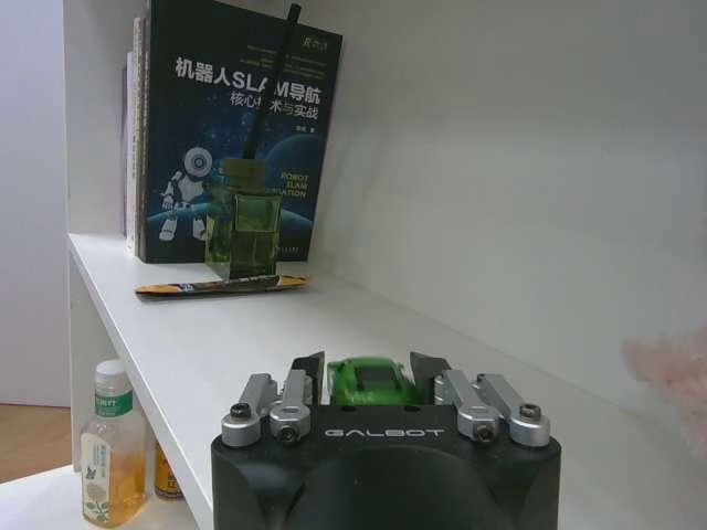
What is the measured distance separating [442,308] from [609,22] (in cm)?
22.9

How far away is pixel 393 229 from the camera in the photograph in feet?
1.36

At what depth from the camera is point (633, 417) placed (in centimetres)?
25.6

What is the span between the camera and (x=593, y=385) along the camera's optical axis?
27.4 cm

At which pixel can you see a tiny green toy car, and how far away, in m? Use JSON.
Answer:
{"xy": [370, 382], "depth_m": 0.209}

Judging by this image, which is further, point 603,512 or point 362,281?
point 362,281

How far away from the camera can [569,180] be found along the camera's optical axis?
281 mm

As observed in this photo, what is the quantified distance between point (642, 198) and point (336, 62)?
33.5cm

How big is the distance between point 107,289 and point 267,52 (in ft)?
0.91

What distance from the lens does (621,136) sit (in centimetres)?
25.6

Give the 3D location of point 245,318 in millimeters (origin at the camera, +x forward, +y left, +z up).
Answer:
(333, 79, -39)

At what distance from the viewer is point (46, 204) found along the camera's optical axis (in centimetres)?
165.0

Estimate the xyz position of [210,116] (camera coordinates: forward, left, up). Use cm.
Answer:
(43.3, 13.8, 15.3)

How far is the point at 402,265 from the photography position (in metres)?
0.41

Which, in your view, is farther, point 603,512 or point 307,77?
point 307,77

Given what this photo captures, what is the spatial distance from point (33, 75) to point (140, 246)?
1.58 m

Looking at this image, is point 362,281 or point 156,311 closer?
point 156,311

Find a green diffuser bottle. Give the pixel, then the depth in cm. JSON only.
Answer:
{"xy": [241, 226], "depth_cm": 39.4}

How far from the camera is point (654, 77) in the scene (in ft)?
0.79
